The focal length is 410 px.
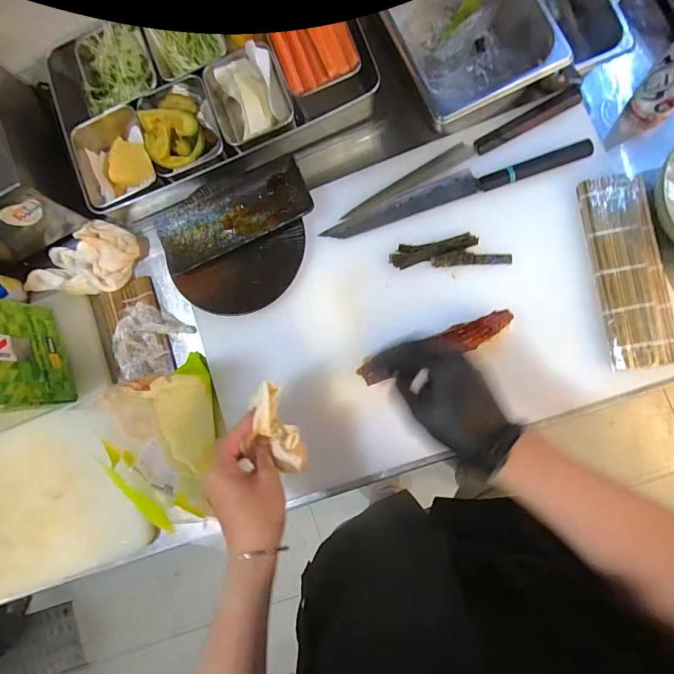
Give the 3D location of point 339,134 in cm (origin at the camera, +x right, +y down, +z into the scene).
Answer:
(0.4, -30.5, 61.7)

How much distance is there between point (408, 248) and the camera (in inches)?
21.64

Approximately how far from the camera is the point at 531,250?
52.6cm

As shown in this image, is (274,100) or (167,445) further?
(274,100)

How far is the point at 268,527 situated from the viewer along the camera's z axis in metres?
0.394

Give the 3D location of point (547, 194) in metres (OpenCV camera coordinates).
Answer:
(0.268, -0.182, 0.521)

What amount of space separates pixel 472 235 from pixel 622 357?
0.762 ft

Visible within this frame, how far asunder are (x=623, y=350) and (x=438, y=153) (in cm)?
34.5

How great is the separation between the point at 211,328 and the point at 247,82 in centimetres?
35.4

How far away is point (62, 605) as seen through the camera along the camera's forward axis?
1.464m

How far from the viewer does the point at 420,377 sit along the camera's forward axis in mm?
372

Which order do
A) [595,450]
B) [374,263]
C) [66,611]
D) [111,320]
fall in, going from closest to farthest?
[374,263] → [111,320] → [595,450] → [66,611]

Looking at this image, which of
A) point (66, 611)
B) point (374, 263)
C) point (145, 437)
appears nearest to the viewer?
point (145, 437)

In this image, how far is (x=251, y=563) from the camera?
1.219 ft

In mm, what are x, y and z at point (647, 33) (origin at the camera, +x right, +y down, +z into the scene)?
(417, -409, 549)

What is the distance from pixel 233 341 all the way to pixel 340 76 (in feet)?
1.273

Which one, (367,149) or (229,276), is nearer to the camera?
(229,276)

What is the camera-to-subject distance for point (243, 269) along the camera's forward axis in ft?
1.856

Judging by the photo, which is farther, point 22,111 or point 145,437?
point 22,111

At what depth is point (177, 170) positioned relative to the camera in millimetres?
572

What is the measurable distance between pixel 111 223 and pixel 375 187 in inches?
16.01

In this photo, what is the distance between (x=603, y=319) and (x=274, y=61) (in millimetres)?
552

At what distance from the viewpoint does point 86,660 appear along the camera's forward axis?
4.884 ft
